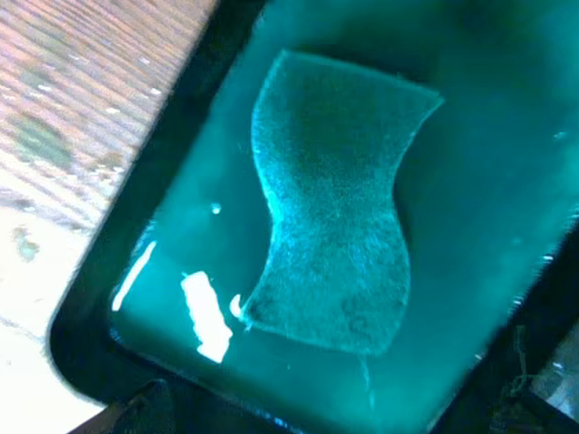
Measured from the fingertips, the sponge is 0.10 m away.
